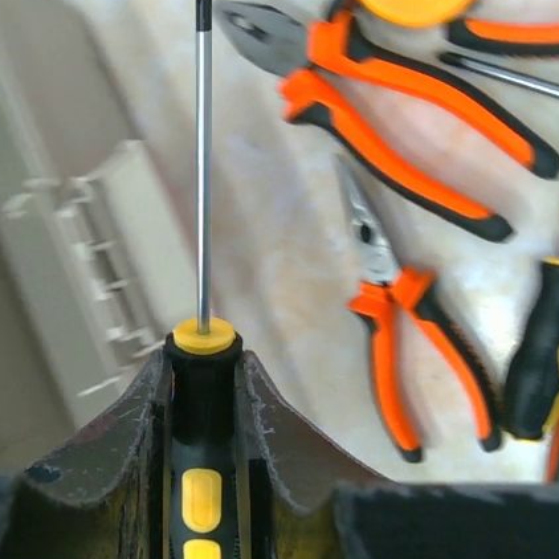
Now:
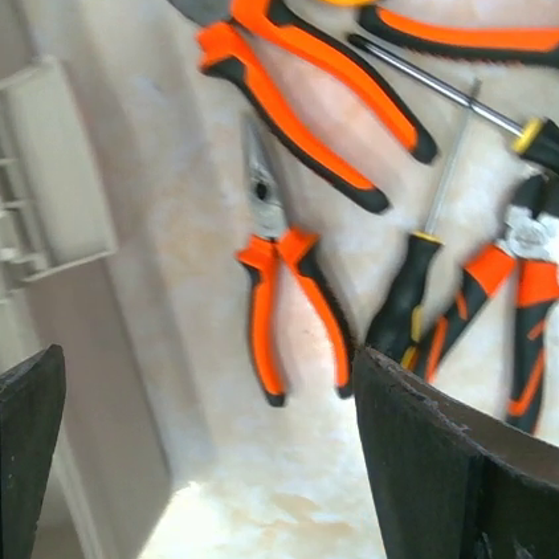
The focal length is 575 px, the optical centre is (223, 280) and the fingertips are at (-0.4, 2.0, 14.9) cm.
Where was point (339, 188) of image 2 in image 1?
[451, 220]
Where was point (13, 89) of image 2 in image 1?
[106, 177]
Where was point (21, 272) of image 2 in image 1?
[131, 348]
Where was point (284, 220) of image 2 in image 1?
[394, 261]
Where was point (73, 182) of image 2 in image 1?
[166, 256]
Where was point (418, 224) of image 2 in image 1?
[551, 248]
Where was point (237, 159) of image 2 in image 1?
[337, 204]
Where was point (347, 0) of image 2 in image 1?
[430, 19]
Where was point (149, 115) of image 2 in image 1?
[246, 172]
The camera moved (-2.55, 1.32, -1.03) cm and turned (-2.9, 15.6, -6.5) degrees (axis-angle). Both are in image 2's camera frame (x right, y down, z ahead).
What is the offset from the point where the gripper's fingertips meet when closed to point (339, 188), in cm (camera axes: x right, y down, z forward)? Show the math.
Match in image 1: (451, 220)
Lens distortion: small
Without the rotation = (451, 220) rotated by (2.9, -15.6, 6.5) degrees = (291, 211)
Shift in x = 291 - 339 = -48 px
Pixels from centre = 291 - 223 = 68 px
Depth = (focal length · move right - pixels from centre · move ahead) / shift = (575 · (-2.55) - 68 · (-1.03)) / (-48) = (-1466.25 - (-70.04)) / (-48) = -1396.21 / (-48) = 29.1 cm
Right of the camera = (x - centre x) · depth / focal length = (339 - 223) · 29.1 / 575 = 5.9 cm
Down from the camera = (y - centre y) · depth / focal length = (188 - 280) · 29.1 / 575 = -4.7 cm
From the fingertips = (right, down, depth) - fingertips = (5.9, -4.7, 29.1) - (-0.4, 2.0, 14.9) = (6.3, -6.7, 14.2) cm
If I closed now, would that point be between the fingertips? no
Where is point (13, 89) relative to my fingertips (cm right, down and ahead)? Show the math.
Match in image 1: (106, 177)
Lens distortion: small
Without the rotation = (106, 177) rotated by (2.9, -15.6, 6.5) degrees = (-57, 111)
Shift in x = -57 - 13 = -70 px
Pixels from centre = -57 - 223 = -280 px
Depth = (focal length · move right - pixels from centre · move ahead) / shift = (575 · (-2.55) - (-280) · (-1.03)) / (-70) = (-1466.25 - 288.4) / (-70) = -1754.65 / (-70) = 25.1 cm
Right of the camera = (x - centre x) · depth / focal length = (13 - 223) · 25.1 / 575 = -9.2 cm
Down from the camera = (y - centre y) · depth / focal length = (89 - 280) · 25.1 / 575 = -8.3 cm
From the fingertips = (right, down, depth) - fingertips = (-9.2, -8.3, 25.1) - (-0.4, 2.0, 14.9) = (-8.8, -10.3, 10.2) cm
If I closed now, would that point be between the fingertips? no
